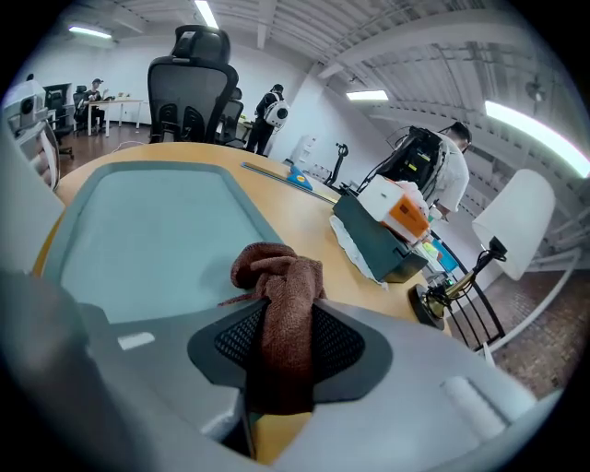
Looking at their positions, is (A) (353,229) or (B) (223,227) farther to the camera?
(A) (353,229)

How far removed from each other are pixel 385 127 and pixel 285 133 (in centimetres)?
327.5

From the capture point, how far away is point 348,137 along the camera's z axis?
11.736 feet

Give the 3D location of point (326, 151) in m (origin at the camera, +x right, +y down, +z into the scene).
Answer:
(1.004, -2.373, 3.743)

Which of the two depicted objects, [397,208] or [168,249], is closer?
[168,249]

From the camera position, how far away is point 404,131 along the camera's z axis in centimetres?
303.6

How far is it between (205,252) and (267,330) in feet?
0.326

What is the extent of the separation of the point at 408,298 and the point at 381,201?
0.231 meters

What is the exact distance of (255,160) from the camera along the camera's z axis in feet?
1.468

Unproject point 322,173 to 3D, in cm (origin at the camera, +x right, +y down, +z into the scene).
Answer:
(90.0, -178.3, 406.1)

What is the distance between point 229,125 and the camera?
1.659 meters

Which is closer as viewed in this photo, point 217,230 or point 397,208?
point 217,230

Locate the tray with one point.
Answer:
(148, 230)

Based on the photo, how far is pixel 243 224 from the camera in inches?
7.36

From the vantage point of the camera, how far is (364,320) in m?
0.061

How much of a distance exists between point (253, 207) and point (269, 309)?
5.85 inches

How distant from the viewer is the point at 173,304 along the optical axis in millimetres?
81

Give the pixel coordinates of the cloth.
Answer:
(280, 285)

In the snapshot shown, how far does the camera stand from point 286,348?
0.218 feet
